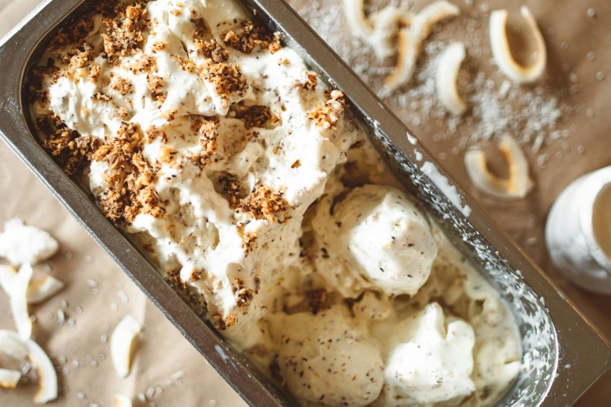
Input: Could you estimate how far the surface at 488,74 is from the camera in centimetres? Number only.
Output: 36.8
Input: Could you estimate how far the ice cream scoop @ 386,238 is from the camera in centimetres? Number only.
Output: 28.8
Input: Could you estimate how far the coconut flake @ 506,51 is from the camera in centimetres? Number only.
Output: 36.6
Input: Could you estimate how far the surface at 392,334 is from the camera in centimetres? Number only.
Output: 31.5
